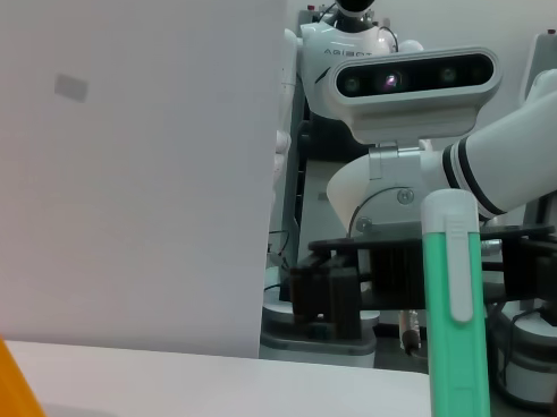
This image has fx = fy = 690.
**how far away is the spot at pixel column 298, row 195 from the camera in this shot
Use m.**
2.547 m

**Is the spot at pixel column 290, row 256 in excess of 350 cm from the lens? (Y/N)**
N

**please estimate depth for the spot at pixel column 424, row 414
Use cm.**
62.4 cm

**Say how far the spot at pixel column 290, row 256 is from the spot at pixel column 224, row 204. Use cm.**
186.4 cm

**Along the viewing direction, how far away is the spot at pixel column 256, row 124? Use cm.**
70.0 cm

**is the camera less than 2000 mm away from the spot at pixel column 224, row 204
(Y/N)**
Y

